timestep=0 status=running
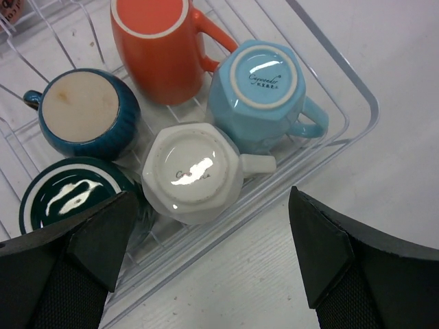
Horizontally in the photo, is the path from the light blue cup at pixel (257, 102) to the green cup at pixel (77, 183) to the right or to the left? left
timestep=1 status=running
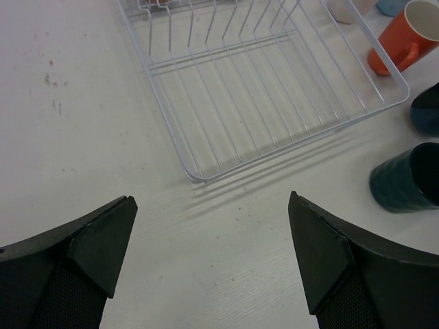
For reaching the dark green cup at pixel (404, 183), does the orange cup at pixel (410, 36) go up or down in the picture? down
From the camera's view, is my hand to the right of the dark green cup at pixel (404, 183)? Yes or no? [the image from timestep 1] No
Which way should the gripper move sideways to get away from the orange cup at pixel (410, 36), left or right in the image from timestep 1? left
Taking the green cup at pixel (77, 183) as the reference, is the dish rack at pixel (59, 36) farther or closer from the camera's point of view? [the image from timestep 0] farther
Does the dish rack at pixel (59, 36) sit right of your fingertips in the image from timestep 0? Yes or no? No
